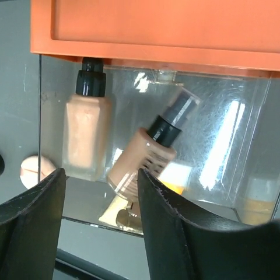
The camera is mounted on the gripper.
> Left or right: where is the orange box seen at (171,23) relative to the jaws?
right
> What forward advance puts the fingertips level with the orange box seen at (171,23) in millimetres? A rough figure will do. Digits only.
44
